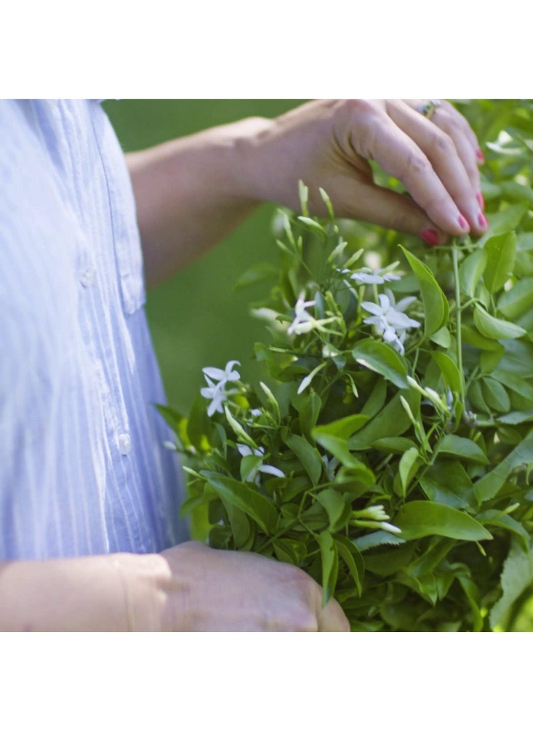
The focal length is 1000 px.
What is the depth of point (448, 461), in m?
0.548
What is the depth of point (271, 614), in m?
0.538
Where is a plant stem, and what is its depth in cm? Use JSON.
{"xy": [458, 321], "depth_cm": 55.6}
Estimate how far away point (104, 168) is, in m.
0.614
